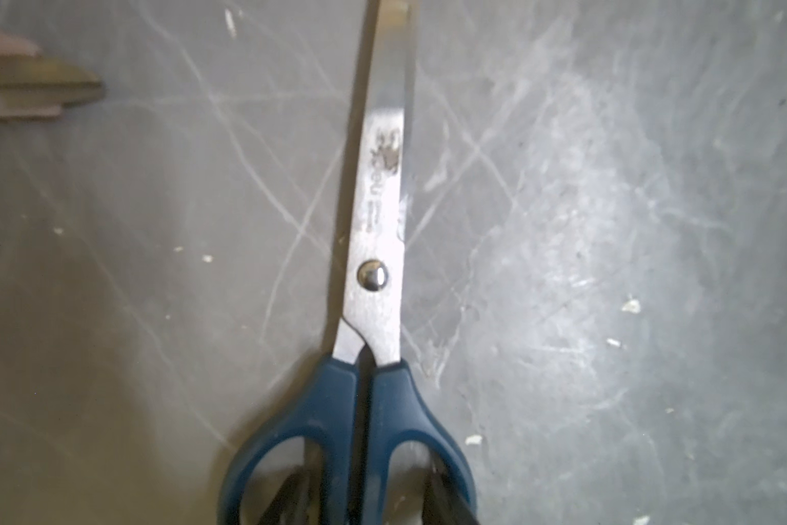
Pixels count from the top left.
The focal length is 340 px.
the scissors @ [317, 417] left/right from fingers - left: 1.1cm
required vertical fingertip shift to the scissors @ [317, 417], wrist frame - up: 2.6cm
